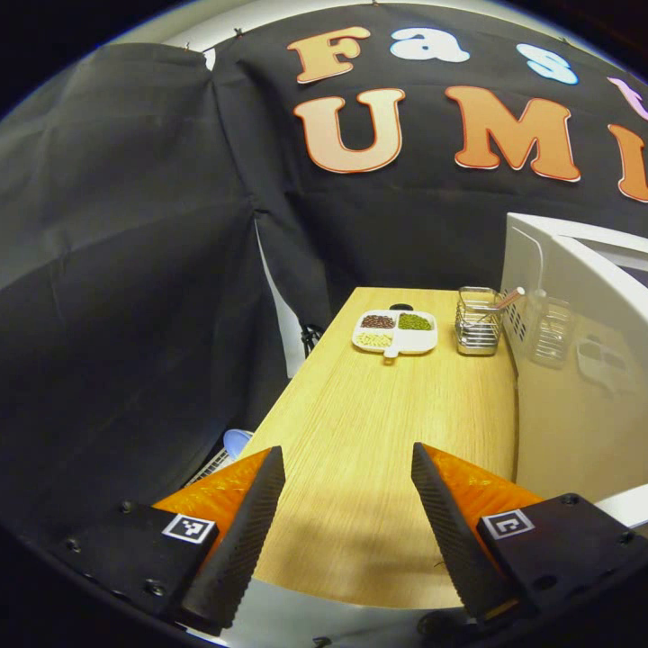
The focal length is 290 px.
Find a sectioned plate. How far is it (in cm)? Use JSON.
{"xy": [414, 340], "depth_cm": 55.1}
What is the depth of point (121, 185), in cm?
44.9
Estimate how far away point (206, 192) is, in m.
0.70
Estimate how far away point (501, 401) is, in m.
0.39
